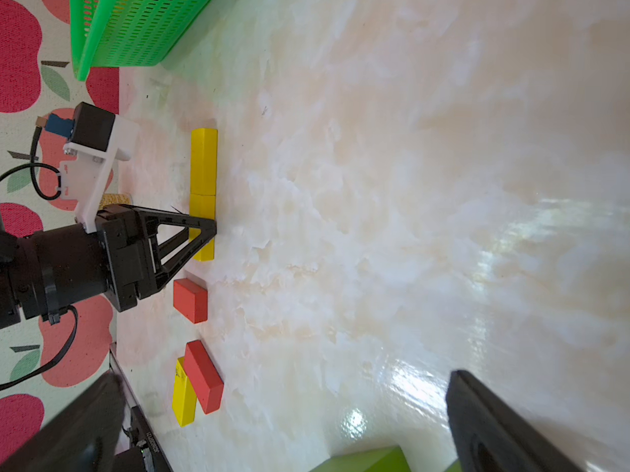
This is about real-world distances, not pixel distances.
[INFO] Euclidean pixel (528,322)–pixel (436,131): 8 cm
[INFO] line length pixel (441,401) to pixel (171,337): 36 cm
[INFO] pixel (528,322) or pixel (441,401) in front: Pixel (528,322)
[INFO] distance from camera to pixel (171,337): 43 cm
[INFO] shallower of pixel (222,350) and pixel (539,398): Pixel (539,398)
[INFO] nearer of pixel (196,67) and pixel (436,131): Pixel (436,131)
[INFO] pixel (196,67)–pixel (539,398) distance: 37 cm
